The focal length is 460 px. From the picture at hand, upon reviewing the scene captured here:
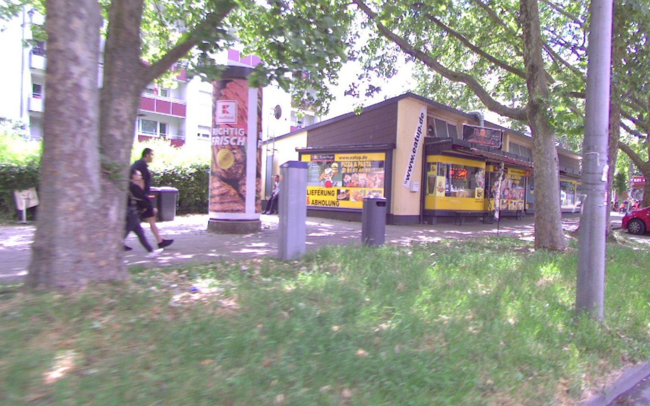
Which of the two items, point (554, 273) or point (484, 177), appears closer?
point (554, 273)

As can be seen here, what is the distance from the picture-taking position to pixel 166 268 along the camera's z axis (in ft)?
20.3

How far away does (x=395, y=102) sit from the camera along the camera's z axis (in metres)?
15.7

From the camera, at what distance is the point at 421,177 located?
16227 mm

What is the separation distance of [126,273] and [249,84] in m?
2.55

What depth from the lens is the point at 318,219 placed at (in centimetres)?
1572

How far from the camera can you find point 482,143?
1713 cm

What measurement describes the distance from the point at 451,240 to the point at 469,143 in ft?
22.2

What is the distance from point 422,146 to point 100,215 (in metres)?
13.0

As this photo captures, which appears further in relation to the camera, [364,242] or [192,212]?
[192,212]

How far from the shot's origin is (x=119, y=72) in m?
5.18

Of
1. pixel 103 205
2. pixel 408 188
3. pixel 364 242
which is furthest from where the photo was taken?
pixel 408 188

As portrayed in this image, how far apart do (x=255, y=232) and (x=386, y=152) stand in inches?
232

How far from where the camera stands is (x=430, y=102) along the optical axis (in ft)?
53.7

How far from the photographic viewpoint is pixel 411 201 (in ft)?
51.8

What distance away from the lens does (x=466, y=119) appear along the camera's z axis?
61.4ft

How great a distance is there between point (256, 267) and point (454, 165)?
1207 centimetres

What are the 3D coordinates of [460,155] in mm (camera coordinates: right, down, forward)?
(5027, -1710, 16842)

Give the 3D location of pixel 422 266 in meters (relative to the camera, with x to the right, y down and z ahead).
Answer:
(1.42, 0.89, 6.64)

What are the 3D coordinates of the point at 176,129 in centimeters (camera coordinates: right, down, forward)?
(-1209, -575, 3795)

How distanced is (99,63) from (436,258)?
537cm

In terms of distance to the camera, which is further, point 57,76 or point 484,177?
point 484,177

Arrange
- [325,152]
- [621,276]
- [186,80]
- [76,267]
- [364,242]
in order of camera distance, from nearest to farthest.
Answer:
[76,267] < [186,80] < [621,276] < [364,242] < [325,152]
